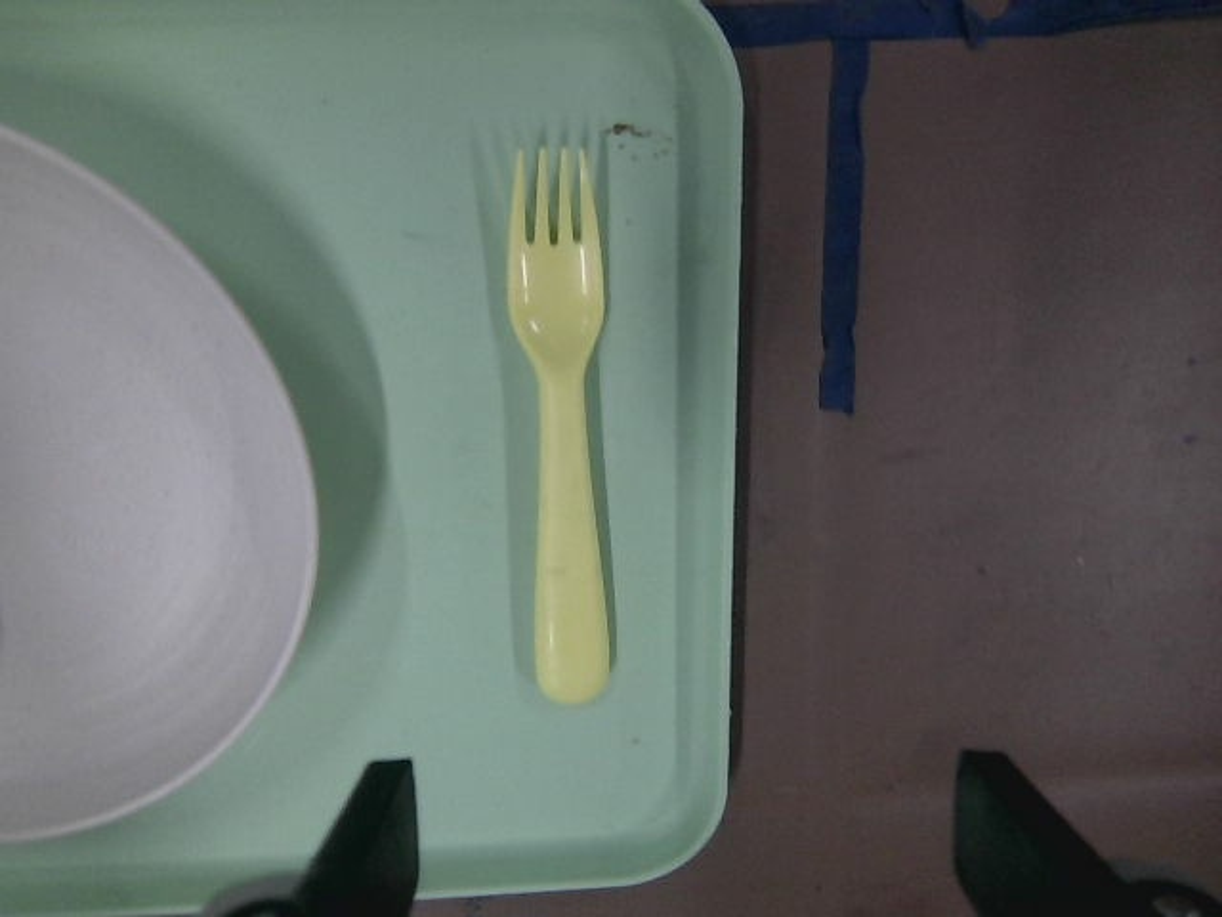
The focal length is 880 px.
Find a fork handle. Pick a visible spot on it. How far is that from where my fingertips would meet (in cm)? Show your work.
Where the fingertips would meet: at (682, 784), depth ~ 16.0 cm
Fork handle: at (569, 600), depth ~ 25.8 cm
Forward = object depth - fingertip depth = 25.8 - 16.0 = 9.8 cm
Right of the fingertips ~ -2.6 cm
Down from the fingertips ~ -1.7 cm
Straight-line distance = sqrt(forward**2 + right**2 + down**2) = sqrt(9.8**2 + (-2.6)**2 + (-1.7)**2) = 10.3 cm
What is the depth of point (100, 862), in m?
0.28
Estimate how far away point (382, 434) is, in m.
0.25
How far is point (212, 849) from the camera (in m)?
0.28
